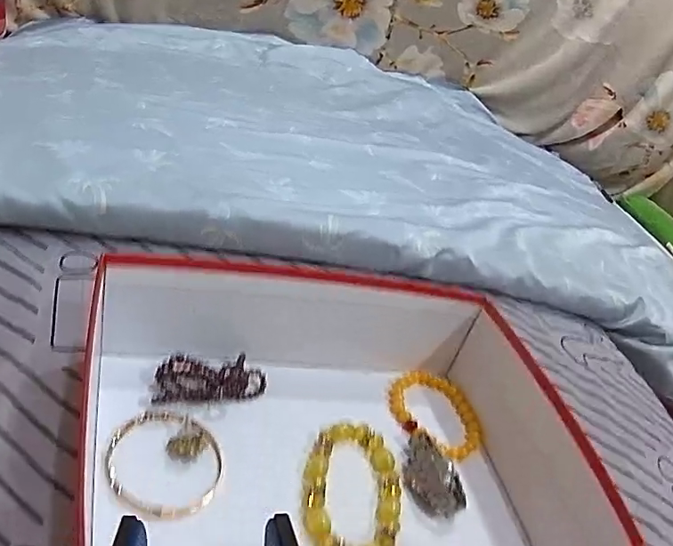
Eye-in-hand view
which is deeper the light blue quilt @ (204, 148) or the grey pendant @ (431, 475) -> the light blue quilt
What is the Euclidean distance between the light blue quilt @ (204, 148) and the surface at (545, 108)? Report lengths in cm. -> 101.1 cm
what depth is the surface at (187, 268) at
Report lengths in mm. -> 266 mm
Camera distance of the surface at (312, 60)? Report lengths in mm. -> 1058 mm
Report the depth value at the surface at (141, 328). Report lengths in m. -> 0.275 m
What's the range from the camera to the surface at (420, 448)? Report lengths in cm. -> 28.1 cm
